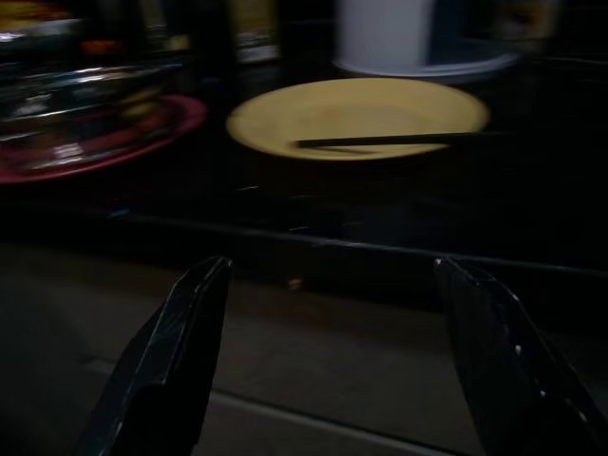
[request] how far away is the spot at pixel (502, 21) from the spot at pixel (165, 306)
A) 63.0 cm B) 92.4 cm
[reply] A
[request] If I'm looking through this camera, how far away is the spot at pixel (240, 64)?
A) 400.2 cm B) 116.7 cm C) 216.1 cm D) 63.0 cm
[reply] D
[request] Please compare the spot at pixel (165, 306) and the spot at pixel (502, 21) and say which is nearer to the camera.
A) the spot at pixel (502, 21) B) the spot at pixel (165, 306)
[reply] B
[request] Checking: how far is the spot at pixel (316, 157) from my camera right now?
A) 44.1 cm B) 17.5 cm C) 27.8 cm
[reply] C
